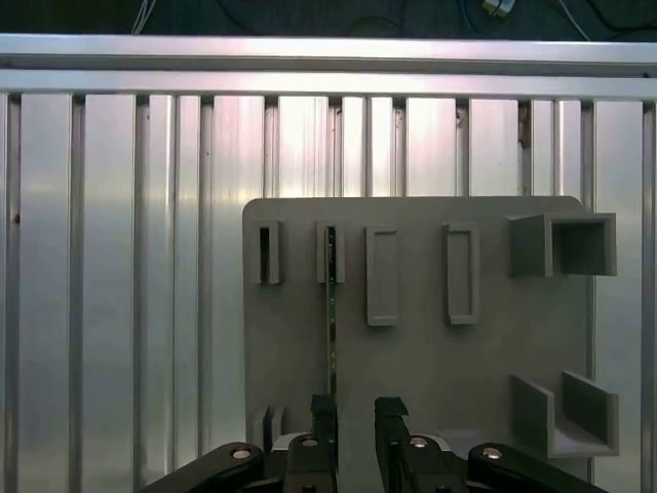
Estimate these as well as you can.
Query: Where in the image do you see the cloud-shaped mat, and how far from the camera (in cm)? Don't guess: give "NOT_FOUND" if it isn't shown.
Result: NOT_FOUND
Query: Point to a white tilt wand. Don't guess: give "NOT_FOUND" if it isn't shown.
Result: NOT_FOUND
Query: Checking: how far is the point at (348, 77) from my camera right now?
Result: 25.2 cm
Query: Depth of the grey fixture plate near (431, 350) from the viewer? Don't guess: give "NOT_FOUND" if it isn't shown.
Result: 24.4 cm
